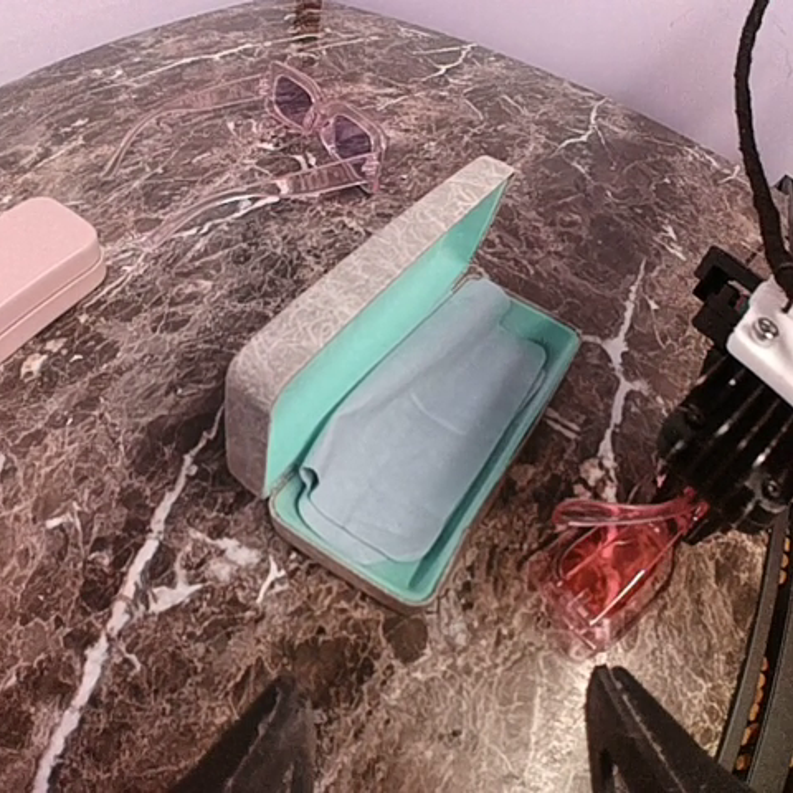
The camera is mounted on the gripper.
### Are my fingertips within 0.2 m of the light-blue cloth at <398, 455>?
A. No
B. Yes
B. Yes

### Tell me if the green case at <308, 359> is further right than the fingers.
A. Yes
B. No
B. No

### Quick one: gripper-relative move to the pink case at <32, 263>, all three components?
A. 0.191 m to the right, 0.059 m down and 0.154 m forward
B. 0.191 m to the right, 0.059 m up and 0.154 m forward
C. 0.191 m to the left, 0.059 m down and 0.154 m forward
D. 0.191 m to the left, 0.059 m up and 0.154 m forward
D. 0.191 m to the left, 0.059 m up and 0.154 m forward

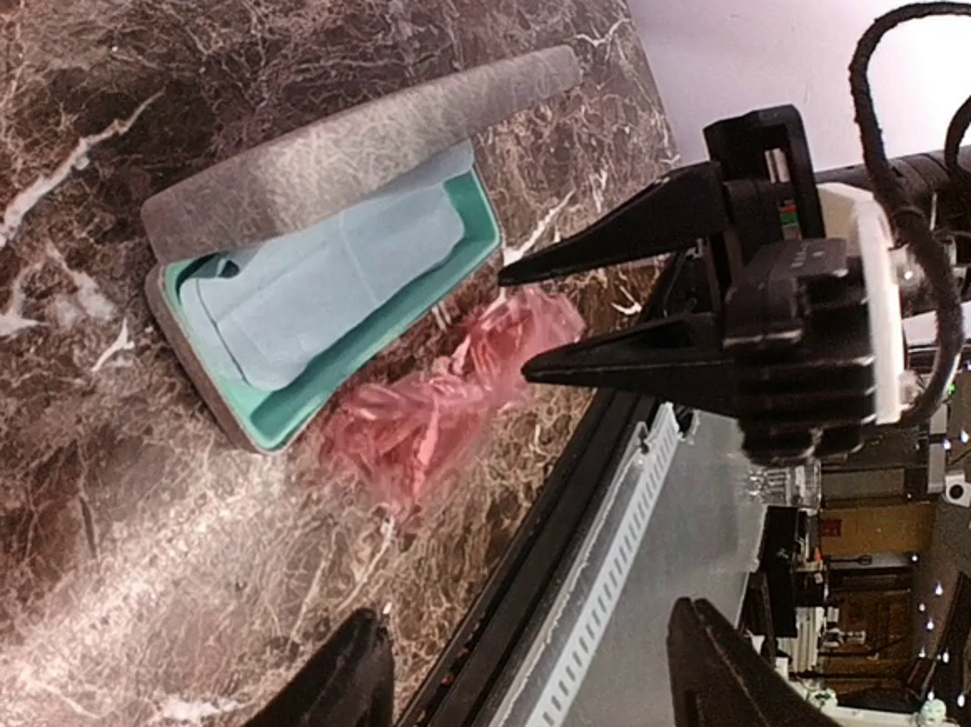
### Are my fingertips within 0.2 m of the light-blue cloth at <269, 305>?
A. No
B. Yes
B. Yes

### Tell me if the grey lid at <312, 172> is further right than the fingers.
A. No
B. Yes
A. No

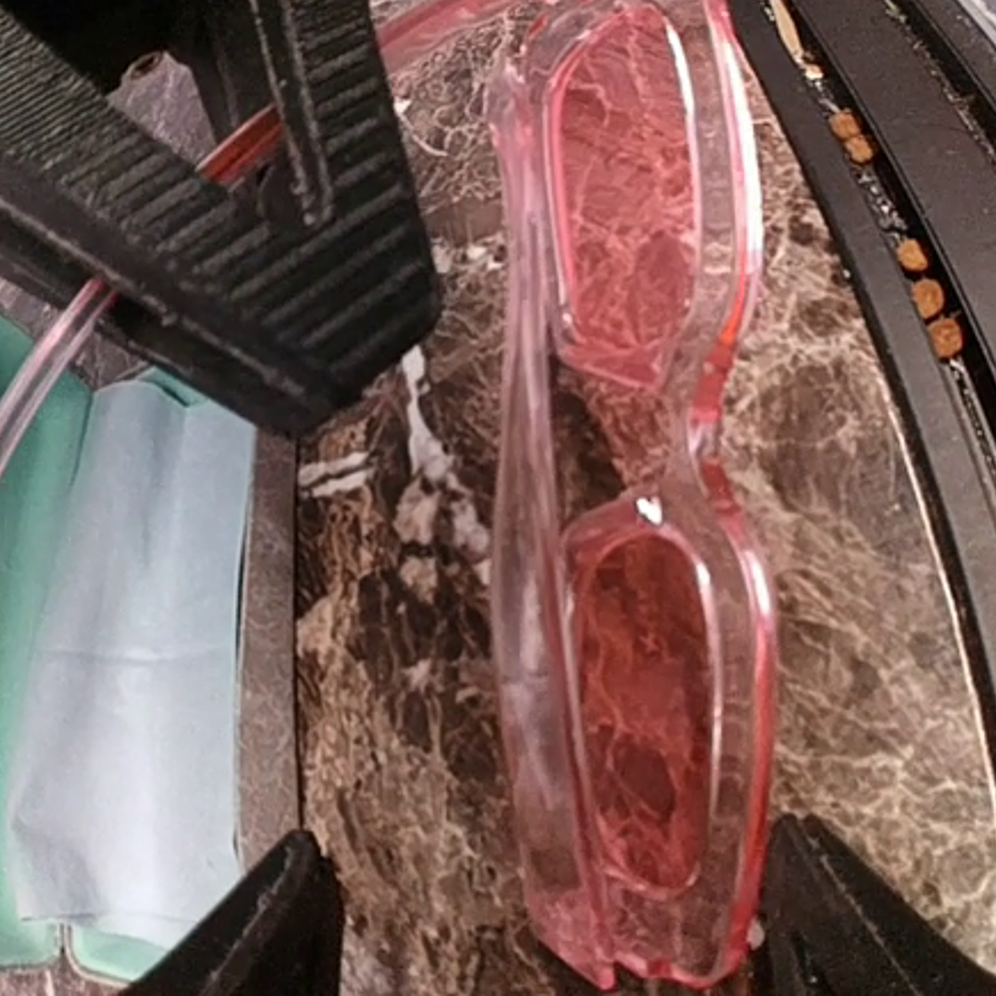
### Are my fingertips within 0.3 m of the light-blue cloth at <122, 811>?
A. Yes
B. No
A. Yes

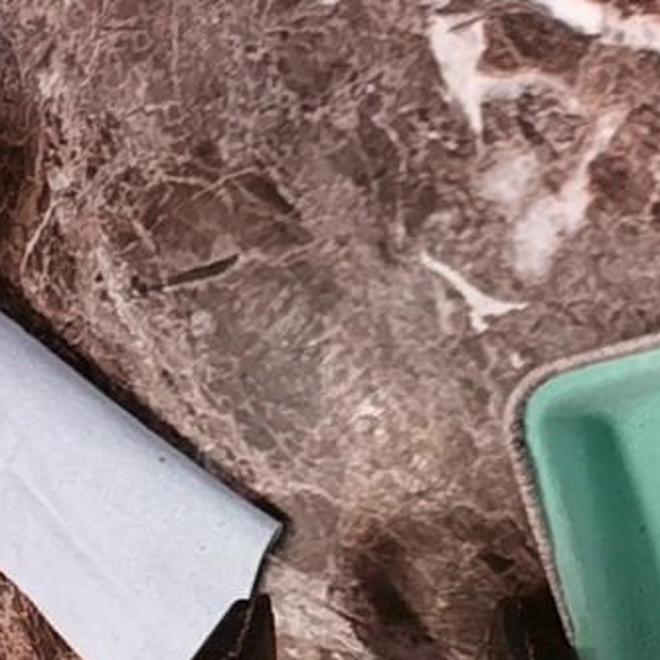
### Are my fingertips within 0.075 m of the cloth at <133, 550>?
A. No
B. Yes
B. Yes

